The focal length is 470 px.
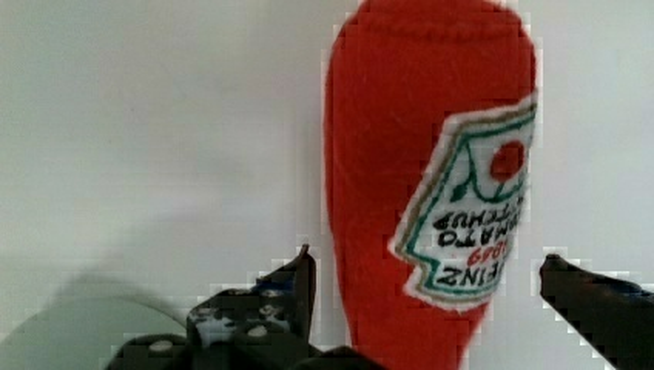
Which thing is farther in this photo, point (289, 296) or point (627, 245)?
point (627, 245)

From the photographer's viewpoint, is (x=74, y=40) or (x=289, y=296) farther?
(x=74, y=40)

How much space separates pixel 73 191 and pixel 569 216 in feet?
0.671

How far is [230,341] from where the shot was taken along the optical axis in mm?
104

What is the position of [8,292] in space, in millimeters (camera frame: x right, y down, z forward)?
(-131, 45, 192)

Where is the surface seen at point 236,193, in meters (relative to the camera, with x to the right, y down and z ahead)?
(-0.040, 0.005, 0.195)

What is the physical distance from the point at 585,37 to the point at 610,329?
0.119 m

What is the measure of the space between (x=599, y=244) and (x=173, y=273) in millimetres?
175

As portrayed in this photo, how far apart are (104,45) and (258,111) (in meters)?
0.065

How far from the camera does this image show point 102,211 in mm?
195

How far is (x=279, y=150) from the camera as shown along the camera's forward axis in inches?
7.77

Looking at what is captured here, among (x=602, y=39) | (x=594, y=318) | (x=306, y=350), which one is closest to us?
(x=306, y=350)

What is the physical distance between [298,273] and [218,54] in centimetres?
10.0

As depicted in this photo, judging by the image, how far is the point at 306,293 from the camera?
0.406 feet

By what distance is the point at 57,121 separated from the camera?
0.629 feet

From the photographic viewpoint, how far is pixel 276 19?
188mm

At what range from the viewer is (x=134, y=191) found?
19.4 cm

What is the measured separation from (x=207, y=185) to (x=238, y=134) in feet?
0.080

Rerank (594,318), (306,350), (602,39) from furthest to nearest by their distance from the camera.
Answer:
(602,39) → (594,318) → (306,350)

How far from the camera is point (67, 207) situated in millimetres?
194

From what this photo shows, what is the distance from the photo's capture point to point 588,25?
0.192 meters

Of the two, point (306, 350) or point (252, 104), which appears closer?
point (306, 350)

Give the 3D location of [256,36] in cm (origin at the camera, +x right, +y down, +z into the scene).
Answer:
(-3.0, -5.8, 18.8)
